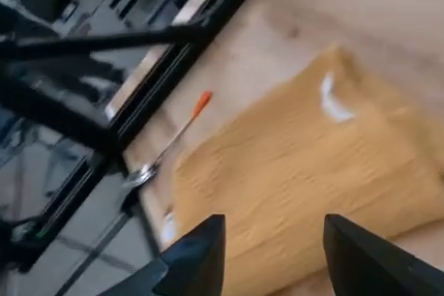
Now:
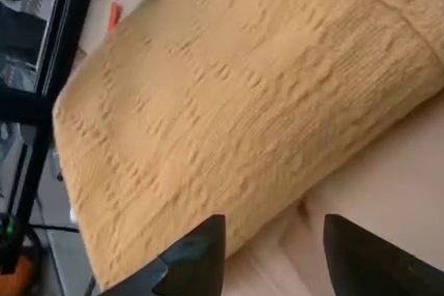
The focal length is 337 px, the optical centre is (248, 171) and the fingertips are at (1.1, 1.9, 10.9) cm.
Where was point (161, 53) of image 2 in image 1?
[262, 152]
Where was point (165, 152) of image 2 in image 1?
[257, 216]
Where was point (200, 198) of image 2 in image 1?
[277, 249]
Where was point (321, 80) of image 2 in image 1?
[370, 202]
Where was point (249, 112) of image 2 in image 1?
[324, 208]
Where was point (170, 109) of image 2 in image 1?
[266, 190]
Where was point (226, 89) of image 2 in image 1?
[310, 190]
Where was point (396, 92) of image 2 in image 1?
[406, 219]
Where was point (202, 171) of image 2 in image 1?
[284, 233]
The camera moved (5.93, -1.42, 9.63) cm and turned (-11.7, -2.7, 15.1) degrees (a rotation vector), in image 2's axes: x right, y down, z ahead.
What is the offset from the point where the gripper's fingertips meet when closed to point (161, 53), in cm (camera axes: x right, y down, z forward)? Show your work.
Match in image 1: (262, 152)
Lens distortion: small
With the camera's turn undone = (262, 152) rotated by (11.7, 2.7, -15.1) degrees = (264, 77)
Disparity in x = 264 - 161 = 103 px
Pixels from centre = 264 - 248 = 16 px
Depth = (focal length * move right - pixels from centre * move ahead) / disparity = (337 * 5.93 - 16 * 9.63) / 103 = (1998.41 - 154.08) / 103 = 1844.33 / 103 = 17.9 cm
Right of the camera = (x - centre x) * depth / focal length = (161 - 248) * 17.9 / 337 = -4.6 cm
Down from the camera = (y - centre y) * depth / focal length = (53 - 171) * 17.9 / 337 = -6.3 cm
From the fingertips = (right, down, depth) - fingertips = (-4.6, -6.3, 17.9) - (1.1, 1.9, 10.9) = (-5.7, -8.2, 7.0) cm
If I closed now, would that point be between the fingertips? no
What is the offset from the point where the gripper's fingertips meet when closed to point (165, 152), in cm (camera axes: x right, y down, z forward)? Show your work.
Match in image 1: (257, 216)
Lens distortion: small
With the camera's turn undone = (257, 216) rotated by (11.7, 2.7, -15.1) degrees = (275, 142)
Disparity in x = 275 - 165 = 110 px
Pixels from centre = 275 - 248 = 27 px
Depth = (focal length * move right - pixels from centre * move ahead) / disparity = (337 * 5.93 - 27 * 9.63) / 110 = (1998.41 - 260.01) / 110 = 1738.4 / 110 = 15.8 cm
Right of the camera = (x - centre x) * depth / focal length = (165 - 248) * 15.8 / 337 = -3.9 cm
Down from the camera = (y - centre y) * depth / focal length = (152 - 171) * 15.8 / 337 = -0.9 cm
From the fingertips = (right, down, depth) - fingertips = (-3.9, -0.9, 15.8) - (1.1, 1.9, 10.9) = (-5.0, -2.8, 4.9) cm
If I closed now, would that point be between the fingertips? no
